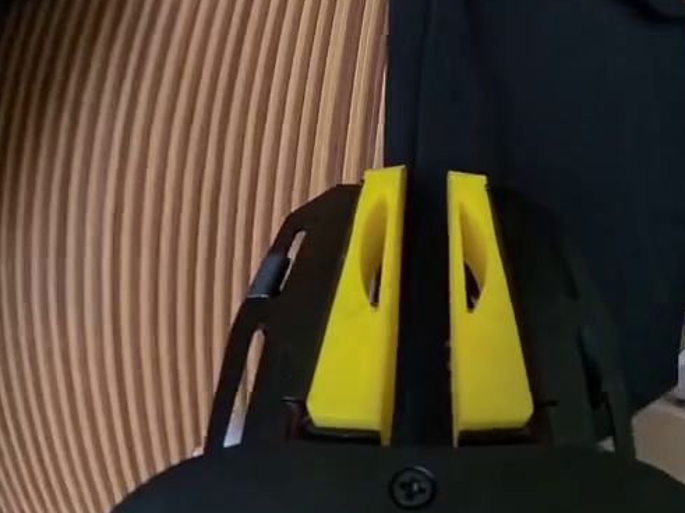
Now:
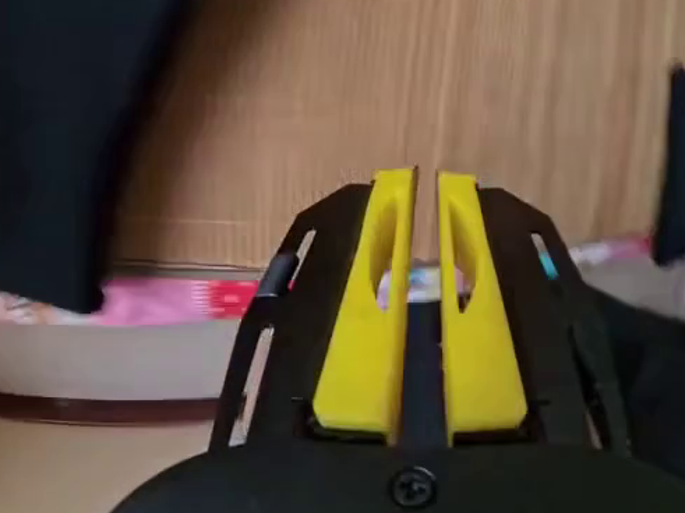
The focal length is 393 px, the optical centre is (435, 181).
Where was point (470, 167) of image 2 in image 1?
hidden
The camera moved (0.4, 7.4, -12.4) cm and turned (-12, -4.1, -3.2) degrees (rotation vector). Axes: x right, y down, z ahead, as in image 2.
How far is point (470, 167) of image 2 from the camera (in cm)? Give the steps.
In image 1: hidden, so can't triangulate
Depth ≈ 43.3 cm
